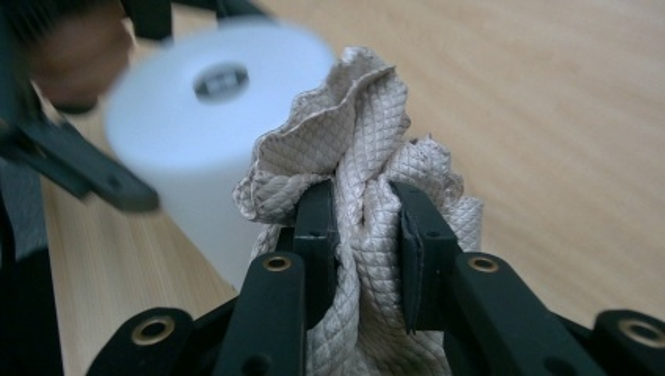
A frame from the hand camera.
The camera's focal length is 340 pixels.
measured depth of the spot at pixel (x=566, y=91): 263mm.
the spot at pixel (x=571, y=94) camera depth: 261mm.
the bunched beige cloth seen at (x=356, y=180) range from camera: 97mm.
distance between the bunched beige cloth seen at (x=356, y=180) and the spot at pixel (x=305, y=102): 26mm.
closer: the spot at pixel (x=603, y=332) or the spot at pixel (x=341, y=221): The spot at pixel (x=603, y=332).
